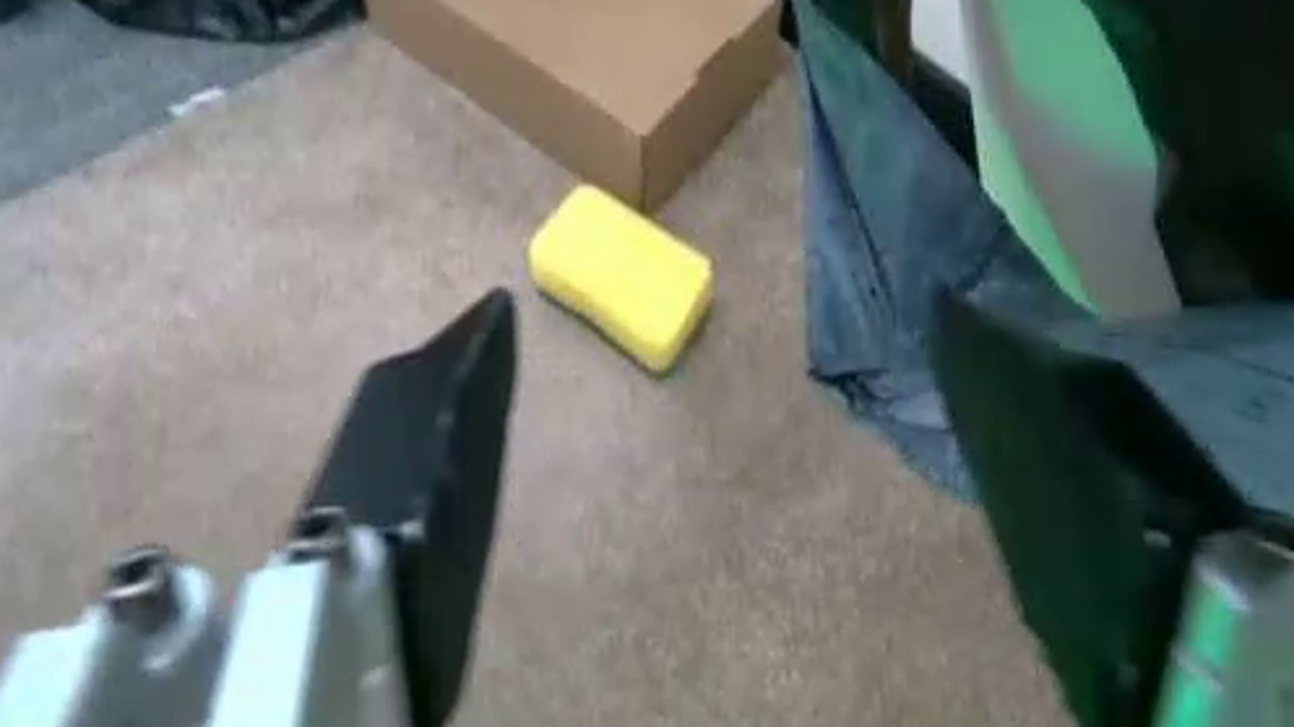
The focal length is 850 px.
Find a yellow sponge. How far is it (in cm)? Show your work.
Location: (600, 256)
Edge pixels: (545, 224), (697, 325)
Apparent span = √((697 − 545)² + (325 − 224)²) = 182 px
Real span ≈ 10.9 cm
Depth = focal length × real span ÷ apparent span = 850 × 10.9 ÷ 182 = 50.9 cm
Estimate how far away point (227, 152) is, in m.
0.605
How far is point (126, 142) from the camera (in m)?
0.602
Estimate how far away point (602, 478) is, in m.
0.482
